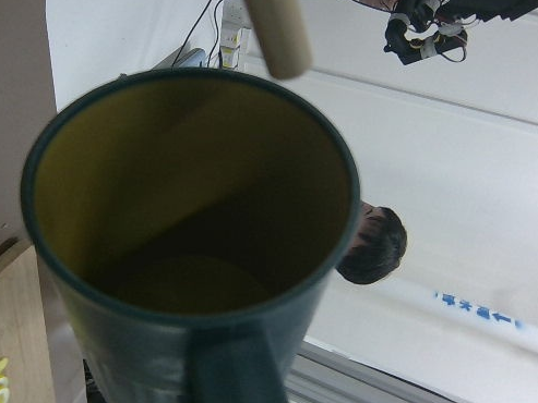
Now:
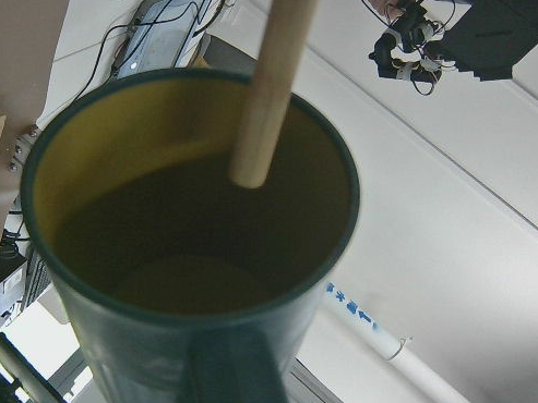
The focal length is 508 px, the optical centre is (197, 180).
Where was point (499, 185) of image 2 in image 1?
out of view
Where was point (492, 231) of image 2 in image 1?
out of view
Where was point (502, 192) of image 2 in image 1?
out of view
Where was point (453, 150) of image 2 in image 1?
[515, 110]
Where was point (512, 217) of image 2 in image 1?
out of view
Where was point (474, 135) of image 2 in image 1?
[529, 87]
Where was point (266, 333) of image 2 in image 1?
on the gripper
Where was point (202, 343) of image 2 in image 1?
on the gripper
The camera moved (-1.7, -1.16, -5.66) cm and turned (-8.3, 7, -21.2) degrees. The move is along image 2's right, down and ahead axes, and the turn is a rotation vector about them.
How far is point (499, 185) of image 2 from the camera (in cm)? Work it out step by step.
Same point in image 1: out of view, so can't triangulate
Estimated depth ~ 231.3 cm
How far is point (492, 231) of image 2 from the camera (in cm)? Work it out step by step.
Same point in image 1: out of view, so can't triangulate
Estimated depth ~ 239.9 cm
